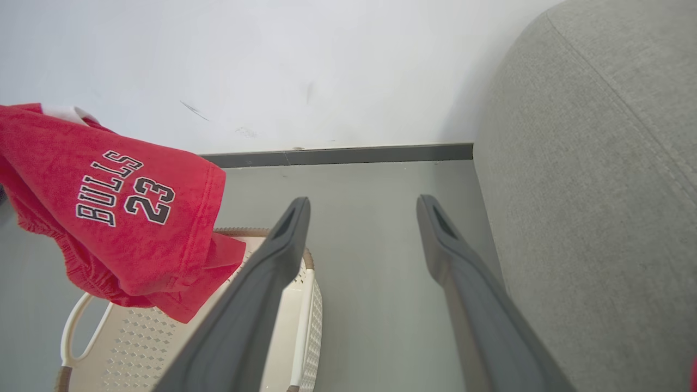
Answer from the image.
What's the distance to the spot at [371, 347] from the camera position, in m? Relative to the camera, the spot at [371, 347] sits at a depth of 0.391 meters.
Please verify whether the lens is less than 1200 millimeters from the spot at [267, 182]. Yes
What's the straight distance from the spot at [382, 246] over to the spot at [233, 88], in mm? The spot at [382, 246] and the spot at [233, 88] sit about 392 millimeters from each other.
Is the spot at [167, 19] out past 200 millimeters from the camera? Yes
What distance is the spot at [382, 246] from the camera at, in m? From the viewpoint of this photo, the spot at [382, 246] is 0.485 meters away.
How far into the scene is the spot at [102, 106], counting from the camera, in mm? Relative to the camera, the spot at [102, 106] sits at a depth of 564 millimeters.
